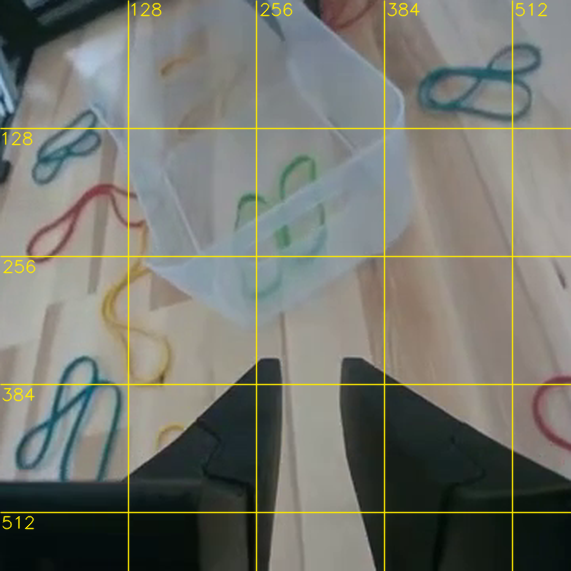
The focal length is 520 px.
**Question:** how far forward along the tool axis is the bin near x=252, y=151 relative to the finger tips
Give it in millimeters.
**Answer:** 279 millimetres

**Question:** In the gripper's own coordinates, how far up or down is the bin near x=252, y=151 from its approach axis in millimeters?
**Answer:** up 19 millimetres

